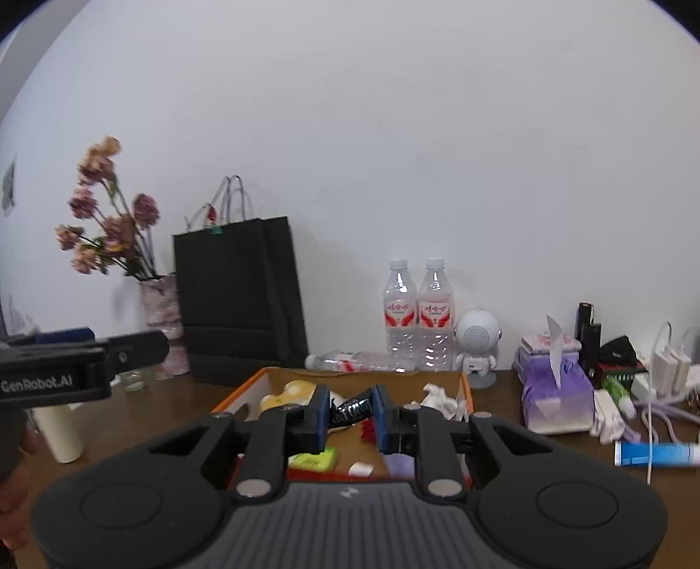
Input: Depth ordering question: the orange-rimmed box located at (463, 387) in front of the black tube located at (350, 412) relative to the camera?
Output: No
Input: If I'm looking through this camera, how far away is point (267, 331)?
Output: Approx. 586 millimetres
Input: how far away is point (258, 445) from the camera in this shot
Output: Approx. 74 millimetres
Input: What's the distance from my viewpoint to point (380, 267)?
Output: Approx. 623 millimetres
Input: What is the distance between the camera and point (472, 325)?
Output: Approx. 538 millimetres
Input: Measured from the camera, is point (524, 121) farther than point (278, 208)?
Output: No
